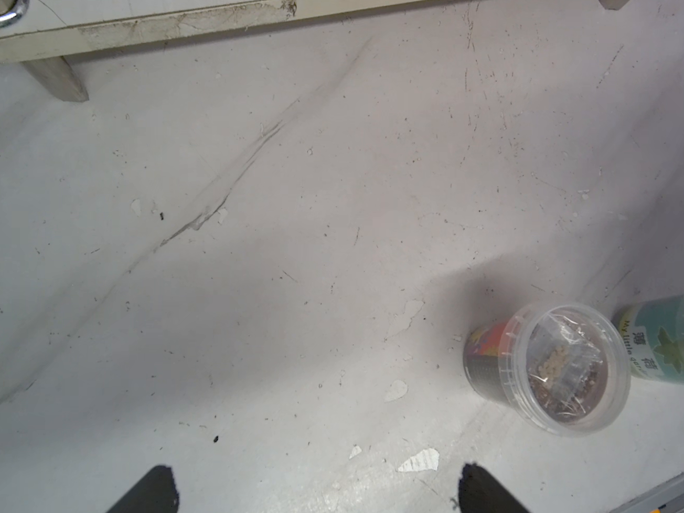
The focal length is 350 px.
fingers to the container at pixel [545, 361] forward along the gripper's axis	4 inches.
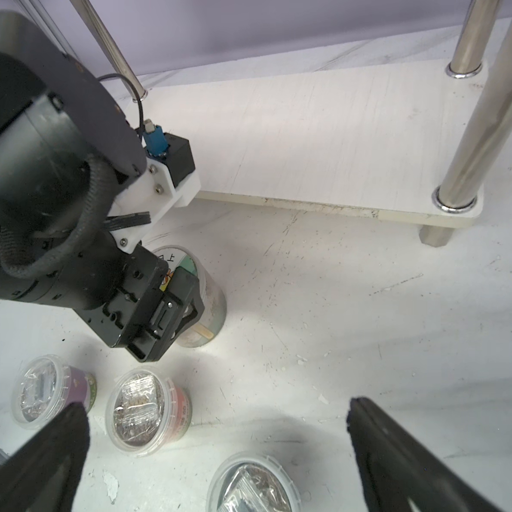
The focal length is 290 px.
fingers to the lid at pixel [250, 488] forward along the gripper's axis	2 inches.
